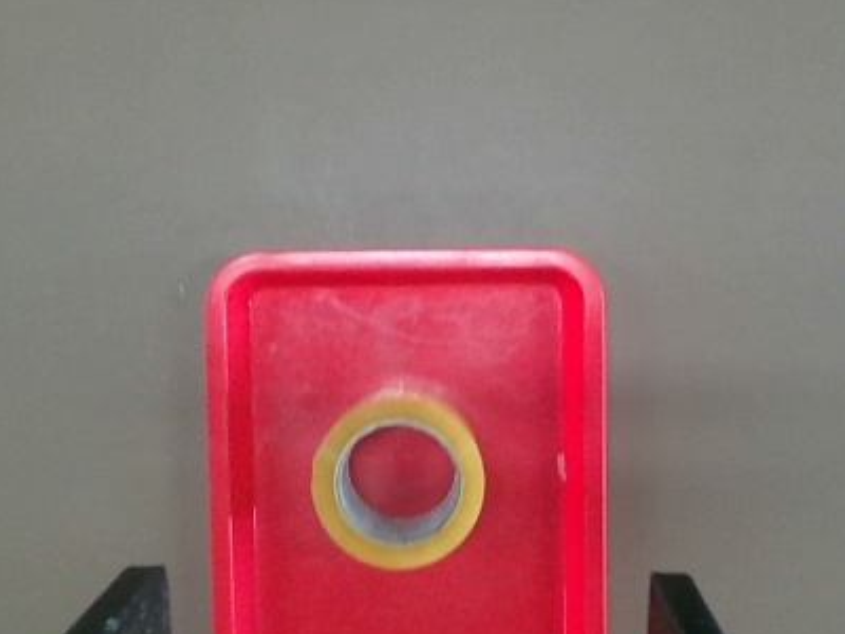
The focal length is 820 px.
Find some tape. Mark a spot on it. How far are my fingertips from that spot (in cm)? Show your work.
Where the fingertips would meet: pixel (416, 592), depth ≈ 16.4 cm
Tape: pixel (391, 544), depth ≈ 53.3 cm
Forward = object depth − fingertip depth = 53.3 − 16.4 = 36.9 cm
Right of the fingertips ≈ -4.0 cm
Down from the fingertips ≈ 10.3 cm
Distance = √(forward² + right² + down²) = √(36.9² + (-4.0)² + 10.3²) = 38.5 cm
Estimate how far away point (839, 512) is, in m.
0.59
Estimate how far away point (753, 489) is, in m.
0.59
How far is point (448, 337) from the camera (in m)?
0.58
